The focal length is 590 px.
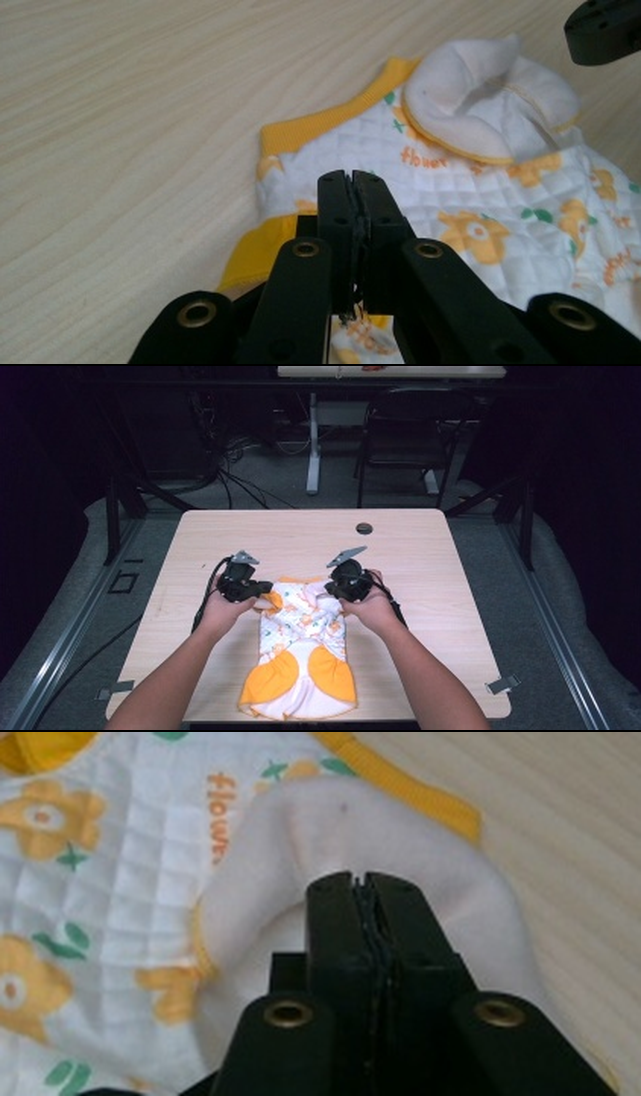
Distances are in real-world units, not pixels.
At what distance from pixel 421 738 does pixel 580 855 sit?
0.066 meters

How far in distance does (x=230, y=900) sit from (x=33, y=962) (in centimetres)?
5.1

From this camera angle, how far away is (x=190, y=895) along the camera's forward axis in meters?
0.163

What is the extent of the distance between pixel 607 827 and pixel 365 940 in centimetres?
14.8

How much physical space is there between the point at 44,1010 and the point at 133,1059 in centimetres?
2.6

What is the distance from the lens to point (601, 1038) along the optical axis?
0.558ft

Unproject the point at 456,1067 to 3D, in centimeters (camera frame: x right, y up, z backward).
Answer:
(1.5, -1.7, -6.8)

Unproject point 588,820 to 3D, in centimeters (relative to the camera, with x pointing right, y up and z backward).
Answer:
(8.9, 3.1, -19.5)

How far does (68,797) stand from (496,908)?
0.121 m

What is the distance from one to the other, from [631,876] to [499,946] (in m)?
0.077

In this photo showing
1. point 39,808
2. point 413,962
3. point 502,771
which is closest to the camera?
point 413,962

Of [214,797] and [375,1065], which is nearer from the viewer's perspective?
[375,1065]

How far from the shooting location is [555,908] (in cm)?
18.3

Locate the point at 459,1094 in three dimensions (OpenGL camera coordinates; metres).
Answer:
(0.016, -0.020, -0.067)

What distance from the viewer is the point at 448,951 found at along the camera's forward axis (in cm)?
7.7

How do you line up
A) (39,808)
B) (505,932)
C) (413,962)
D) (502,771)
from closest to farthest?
(413,962), (505,932), (39,808), (502,771)

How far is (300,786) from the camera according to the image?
16.3 cm

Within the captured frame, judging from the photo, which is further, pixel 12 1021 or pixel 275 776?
pixel 275 776

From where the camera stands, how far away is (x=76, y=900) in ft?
0.500

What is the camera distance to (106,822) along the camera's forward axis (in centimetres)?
16.3

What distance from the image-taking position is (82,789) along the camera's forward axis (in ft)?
0.546

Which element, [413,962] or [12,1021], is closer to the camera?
[413,962]

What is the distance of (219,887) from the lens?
0.157 meters
